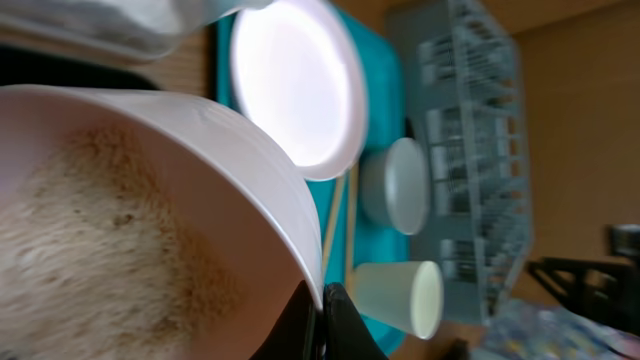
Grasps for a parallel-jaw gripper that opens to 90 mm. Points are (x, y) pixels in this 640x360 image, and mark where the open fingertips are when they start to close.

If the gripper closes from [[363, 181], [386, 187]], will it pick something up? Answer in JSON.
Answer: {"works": true}

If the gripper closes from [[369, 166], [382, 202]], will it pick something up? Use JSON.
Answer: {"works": false, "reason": "finger_hits_object"}

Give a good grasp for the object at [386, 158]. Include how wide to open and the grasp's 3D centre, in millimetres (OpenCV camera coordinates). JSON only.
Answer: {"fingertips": [[391, 133], [395, 159]], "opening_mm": 34, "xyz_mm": [93, -44, 417]}

